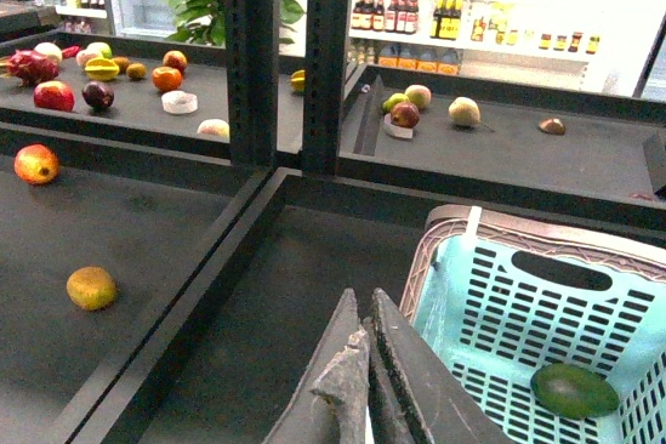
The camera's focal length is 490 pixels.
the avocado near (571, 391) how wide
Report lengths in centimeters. 5.7 centimeters
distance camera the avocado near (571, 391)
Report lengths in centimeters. 55.3 centimeters
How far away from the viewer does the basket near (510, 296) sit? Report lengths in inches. 22.6 inches
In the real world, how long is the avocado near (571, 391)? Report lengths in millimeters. 99 millimeters
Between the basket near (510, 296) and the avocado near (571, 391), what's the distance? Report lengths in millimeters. 125 millimeters
